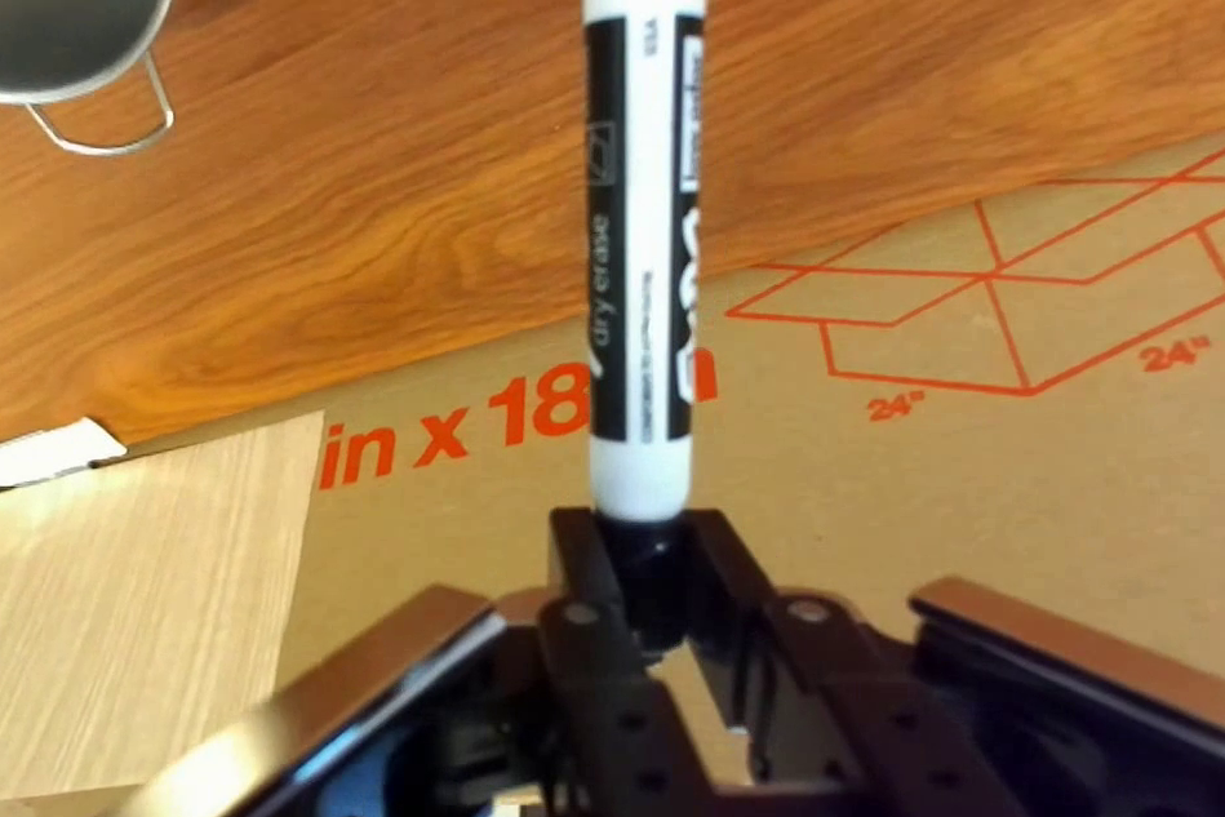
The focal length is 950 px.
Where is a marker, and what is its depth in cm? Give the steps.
Location: (638, 208)
Opposite edges: (589, 261), (696, 261)
Span in pixels = 696 - 589 = 107 px
Actual span ~ 1.6 cm
Depth = focal length * actual span / span in pixels = 950 * 1.6 / 107 = 14.2 cm
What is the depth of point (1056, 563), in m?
0.23
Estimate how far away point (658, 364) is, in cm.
15.0
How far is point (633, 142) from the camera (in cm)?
13.7
